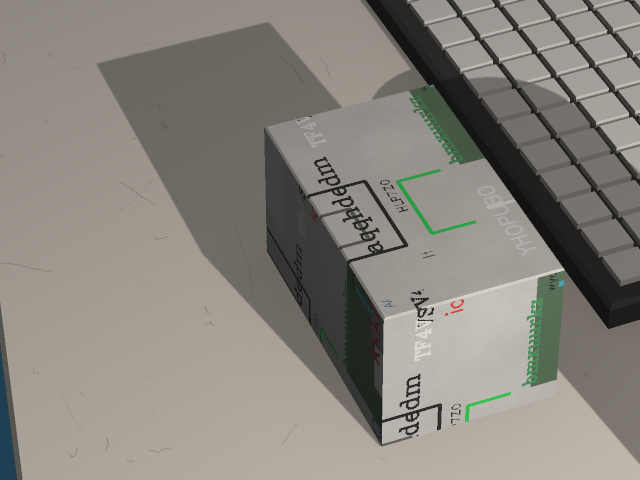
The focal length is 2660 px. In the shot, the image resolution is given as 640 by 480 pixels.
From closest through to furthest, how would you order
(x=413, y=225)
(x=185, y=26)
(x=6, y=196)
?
(x=413, y=225)
(x=6, y=196)
(x=185, y=26)

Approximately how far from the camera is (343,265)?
101.3cm

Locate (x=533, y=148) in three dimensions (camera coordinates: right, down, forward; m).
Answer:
(0.091, -0.039, 1.137)

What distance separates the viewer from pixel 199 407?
1044mm

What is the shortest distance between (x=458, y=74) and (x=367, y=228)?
18.0 cm

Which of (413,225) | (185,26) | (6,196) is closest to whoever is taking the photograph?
(413,225)

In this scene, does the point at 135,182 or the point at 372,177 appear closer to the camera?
the point at 372,177

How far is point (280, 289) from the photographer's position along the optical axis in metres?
1.095

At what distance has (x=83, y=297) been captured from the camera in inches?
42.99

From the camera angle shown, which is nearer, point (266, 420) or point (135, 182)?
point (266, 420)

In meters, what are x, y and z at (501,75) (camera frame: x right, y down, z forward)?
(0.080, -0.073, 1.175)

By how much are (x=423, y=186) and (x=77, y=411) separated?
161mm

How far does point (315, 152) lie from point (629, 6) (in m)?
0.225

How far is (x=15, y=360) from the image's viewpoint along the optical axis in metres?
1.064

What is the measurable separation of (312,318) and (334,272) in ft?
0.165

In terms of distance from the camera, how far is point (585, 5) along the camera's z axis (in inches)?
47.79

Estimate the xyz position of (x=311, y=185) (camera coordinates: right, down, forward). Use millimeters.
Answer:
(-3, -21, 1040)

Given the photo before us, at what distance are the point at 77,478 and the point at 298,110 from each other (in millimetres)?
240

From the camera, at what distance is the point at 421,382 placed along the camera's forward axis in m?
1.012

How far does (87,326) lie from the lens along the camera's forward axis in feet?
3.539

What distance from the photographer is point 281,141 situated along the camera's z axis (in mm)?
1060

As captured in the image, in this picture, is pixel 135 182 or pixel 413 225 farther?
pixel 135 182

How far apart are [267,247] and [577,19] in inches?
7.78
